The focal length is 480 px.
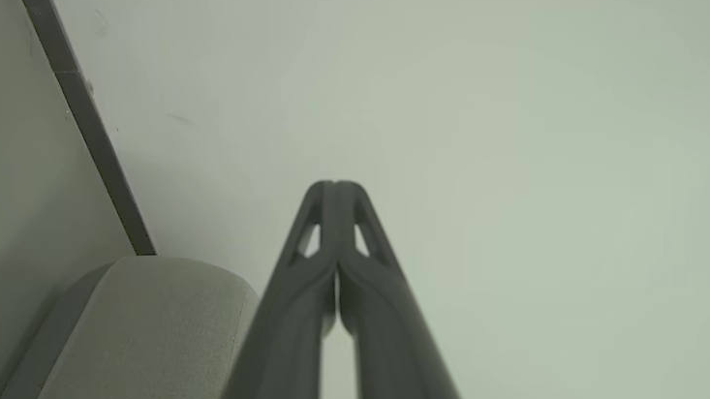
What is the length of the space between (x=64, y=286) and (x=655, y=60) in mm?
1061

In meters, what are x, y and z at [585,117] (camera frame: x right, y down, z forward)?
(0.391, -0.138, 0.798)

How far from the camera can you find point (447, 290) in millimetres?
1087

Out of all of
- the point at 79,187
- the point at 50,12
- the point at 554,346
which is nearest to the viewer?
the point at 50,12

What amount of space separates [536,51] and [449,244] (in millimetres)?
431

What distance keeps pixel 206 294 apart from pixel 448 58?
0.530 m

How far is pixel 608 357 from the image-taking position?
3.950 feet

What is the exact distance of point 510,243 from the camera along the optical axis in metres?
0.984

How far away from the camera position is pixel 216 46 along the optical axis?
74.0 centimetres

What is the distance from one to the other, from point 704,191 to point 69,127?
1.174m

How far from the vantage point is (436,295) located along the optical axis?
1099 millimetres

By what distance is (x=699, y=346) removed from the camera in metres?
1.169

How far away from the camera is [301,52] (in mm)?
746

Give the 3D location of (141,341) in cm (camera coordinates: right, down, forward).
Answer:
(-28.7, 19.0, 65.9)

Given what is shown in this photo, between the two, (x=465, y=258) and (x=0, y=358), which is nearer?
(x=0, y=358)

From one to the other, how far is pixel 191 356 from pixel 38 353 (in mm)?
203

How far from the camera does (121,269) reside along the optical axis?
0.751m

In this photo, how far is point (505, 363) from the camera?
49.08 inches

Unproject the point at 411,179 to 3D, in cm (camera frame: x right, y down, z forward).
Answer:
(10.6, -3.7, 90.2)

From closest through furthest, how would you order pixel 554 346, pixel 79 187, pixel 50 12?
1. pixel 50 12
2. pixel 79 187
3. pixel 554 346

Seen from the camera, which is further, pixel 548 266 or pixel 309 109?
pixel 548 266

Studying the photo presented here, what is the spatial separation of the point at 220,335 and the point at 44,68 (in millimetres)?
531

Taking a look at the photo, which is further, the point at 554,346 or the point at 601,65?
the point at 554,346
